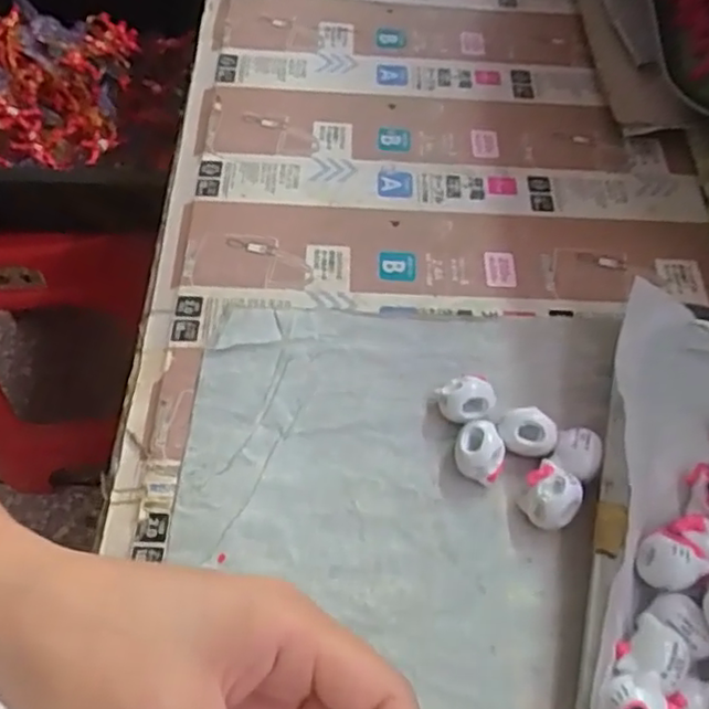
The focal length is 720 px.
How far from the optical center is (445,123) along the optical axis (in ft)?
1.463

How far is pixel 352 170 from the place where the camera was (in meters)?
0.422

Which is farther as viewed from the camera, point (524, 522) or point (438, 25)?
point (438, 25)

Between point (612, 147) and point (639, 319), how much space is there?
6.06 inches

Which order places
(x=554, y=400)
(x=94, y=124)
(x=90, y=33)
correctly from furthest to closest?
(x=90, y=33) → (x=94, y=124) → (x=554, y=400)

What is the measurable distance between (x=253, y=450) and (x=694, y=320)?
0.220 m

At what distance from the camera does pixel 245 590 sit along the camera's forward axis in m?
0.189

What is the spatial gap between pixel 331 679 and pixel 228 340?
0.201 metres

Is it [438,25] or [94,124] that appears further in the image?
[94,124]

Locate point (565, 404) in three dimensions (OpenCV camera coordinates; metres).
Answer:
(0.103, 0.024, 0.348)

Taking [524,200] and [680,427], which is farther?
[524,200]

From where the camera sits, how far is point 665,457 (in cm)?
32.0

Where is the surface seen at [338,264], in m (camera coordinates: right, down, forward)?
(-0.009, -0.048, 0.383)

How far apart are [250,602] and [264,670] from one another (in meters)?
0.017

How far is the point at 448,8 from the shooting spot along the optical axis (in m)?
0.508

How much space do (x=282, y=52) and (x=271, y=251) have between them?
0.560 feet

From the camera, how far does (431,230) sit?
1.308 feet

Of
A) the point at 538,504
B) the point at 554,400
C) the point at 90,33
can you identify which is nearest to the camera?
the point at 538,504

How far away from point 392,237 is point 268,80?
149 mm

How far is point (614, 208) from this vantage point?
41.3 centimetres

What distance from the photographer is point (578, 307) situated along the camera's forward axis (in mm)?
376

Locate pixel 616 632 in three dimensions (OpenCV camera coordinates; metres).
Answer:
(0.099, 0.105, 0.270)

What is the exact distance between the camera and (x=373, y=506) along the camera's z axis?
0.314 meters
